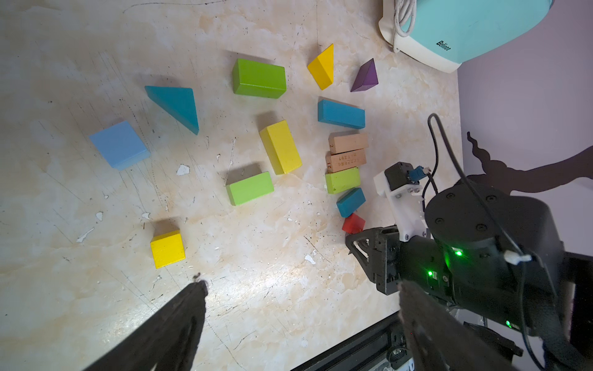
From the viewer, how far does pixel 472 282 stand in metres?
0.175

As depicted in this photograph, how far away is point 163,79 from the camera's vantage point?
225 mm

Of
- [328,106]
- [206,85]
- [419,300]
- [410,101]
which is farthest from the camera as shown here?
[410,101]

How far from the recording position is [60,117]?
0.604 feet

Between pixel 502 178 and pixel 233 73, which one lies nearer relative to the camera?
pixel 233 73

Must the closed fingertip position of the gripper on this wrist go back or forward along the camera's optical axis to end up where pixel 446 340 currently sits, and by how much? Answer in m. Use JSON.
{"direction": "back", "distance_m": 0.028}

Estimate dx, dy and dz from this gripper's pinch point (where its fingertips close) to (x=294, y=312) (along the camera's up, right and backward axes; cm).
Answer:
(-12.7, -0.5, -19.7)

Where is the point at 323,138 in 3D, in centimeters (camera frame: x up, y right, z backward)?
(5.9, 4.1, -33.0)

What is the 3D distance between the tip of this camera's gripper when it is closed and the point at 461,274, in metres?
0.166

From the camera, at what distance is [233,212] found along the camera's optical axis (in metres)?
0.256

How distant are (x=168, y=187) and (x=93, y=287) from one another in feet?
0.341

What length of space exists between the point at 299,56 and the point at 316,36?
50 mm

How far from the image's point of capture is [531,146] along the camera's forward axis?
510 millimetres

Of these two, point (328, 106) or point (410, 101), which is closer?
point (328, 106)

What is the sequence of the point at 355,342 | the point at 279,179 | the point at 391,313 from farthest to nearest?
the point at 391,313 > the point at 355,342 > the point at 279,179

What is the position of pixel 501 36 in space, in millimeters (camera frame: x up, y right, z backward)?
(260, 399, -404)

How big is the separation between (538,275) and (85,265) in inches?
14.43

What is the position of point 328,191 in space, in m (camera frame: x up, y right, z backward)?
(-0.020, 0.048, -0.327)

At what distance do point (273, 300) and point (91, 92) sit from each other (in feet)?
0.959

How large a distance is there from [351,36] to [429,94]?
25.5cm

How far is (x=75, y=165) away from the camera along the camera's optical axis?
7.40 inches

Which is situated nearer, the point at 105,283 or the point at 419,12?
the point at 105,283

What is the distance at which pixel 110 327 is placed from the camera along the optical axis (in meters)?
0.196

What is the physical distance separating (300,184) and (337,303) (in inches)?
7.49

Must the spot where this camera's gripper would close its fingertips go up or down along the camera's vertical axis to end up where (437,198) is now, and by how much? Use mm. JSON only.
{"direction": "up", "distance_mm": 33}

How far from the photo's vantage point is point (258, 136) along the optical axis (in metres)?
0.276

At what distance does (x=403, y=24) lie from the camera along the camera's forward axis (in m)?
0.333
